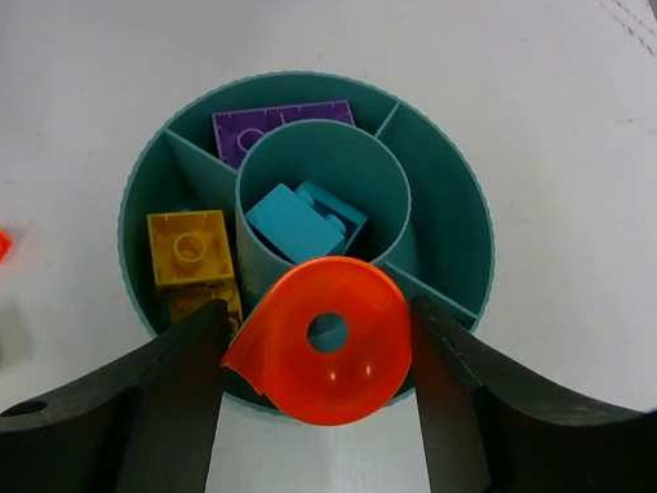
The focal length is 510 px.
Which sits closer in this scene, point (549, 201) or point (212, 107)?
point (212, 107)

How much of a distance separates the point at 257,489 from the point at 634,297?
257 mm

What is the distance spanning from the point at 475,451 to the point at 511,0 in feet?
1.387

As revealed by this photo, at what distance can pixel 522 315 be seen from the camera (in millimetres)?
304

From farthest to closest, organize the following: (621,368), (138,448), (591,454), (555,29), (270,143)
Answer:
(555,29), (621,368), (270,143), (138,448), (591,454)

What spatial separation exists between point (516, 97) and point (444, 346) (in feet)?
1.042

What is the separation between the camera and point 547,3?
1.358 ft

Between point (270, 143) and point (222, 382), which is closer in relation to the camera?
point (222, 382)

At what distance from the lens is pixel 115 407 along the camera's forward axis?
0.250ft

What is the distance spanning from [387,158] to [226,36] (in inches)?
8.49

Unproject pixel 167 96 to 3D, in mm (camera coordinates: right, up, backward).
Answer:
(-103, 96, -326)

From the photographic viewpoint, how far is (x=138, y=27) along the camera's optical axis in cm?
34.3

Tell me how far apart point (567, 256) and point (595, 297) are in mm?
31

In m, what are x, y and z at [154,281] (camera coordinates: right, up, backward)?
(-0.072, -0.015, -0.212)

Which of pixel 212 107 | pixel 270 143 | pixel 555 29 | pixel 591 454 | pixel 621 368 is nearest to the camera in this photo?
pixel 591 454

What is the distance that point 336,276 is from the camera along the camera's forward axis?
0.144m

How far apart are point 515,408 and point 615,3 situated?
482 millimetres

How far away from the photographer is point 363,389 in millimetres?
148

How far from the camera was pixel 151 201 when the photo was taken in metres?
0.219

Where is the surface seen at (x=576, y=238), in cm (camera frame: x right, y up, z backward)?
(16.3, 0.6, -33.1)

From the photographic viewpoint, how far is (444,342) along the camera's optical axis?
0.105m

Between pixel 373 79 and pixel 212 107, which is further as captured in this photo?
pixel 373 79

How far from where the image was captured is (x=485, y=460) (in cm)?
7.2
